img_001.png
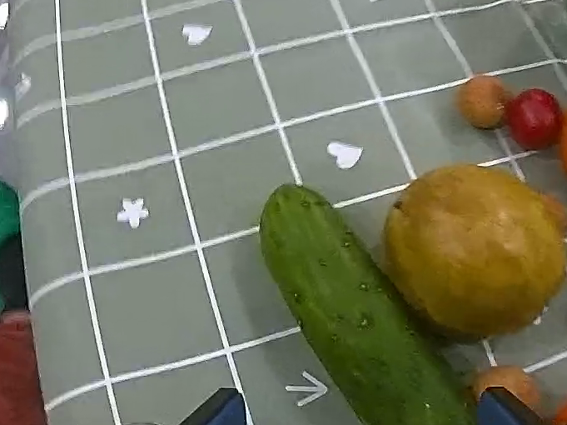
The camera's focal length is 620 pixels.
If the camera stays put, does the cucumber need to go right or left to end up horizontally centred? Left
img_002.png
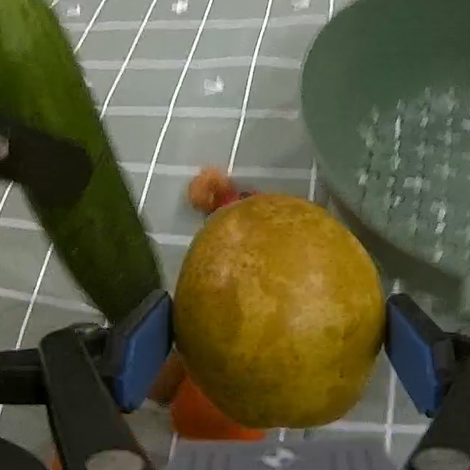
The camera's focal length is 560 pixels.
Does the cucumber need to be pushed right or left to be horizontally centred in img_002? Right
